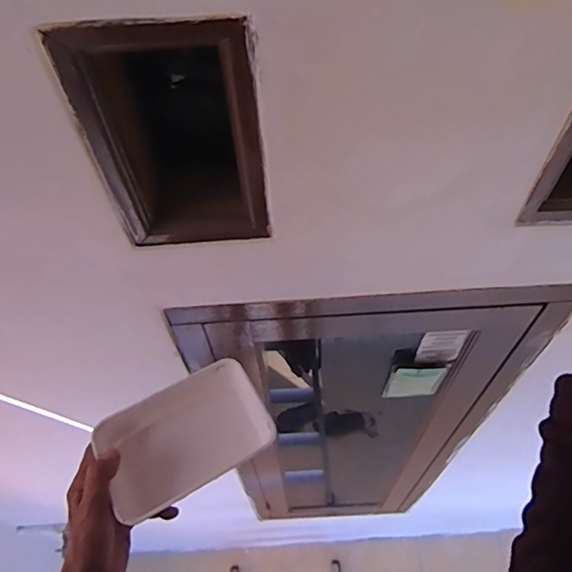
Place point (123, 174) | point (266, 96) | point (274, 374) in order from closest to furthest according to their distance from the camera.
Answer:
point (266, 96), point (123, 174), point (274, 374)

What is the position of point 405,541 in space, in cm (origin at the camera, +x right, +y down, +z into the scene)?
(56.5, 120.3, 231.7)

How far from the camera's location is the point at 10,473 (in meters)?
1.669

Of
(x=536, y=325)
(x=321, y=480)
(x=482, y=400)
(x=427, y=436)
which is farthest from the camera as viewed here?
(x=321, y=480)

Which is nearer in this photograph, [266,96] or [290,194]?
[266,96]

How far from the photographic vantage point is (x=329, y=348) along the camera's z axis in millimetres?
2796

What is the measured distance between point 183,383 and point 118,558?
0.177 m

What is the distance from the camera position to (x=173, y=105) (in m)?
0.513

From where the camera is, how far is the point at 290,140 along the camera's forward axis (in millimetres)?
462

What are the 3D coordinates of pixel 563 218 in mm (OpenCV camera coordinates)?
(313, -76, 555)

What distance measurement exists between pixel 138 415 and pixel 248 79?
0.364 metres

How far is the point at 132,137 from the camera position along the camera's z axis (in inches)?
20.10

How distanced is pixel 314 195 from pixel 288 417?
8.191 feet

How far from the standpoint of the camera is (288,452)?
2119mm

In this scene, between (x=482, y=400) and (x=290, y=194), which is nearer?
(x=290, y=194)

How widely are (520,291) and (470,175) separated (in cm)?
24.3

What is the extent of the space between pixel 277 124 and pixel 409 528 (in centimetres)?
230.4

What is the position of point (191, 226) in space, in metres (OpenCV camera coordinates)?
(-0.108, -0.068, 0.564)

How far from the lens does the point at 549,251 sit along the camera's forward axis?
1.964ft

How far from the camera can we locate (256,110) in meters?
0.429

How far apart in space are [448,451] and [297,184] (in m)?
1.007

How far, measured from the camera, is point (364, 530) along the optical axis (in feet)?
7.693

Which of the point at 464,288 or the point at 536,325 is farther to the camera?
the point at 536,325
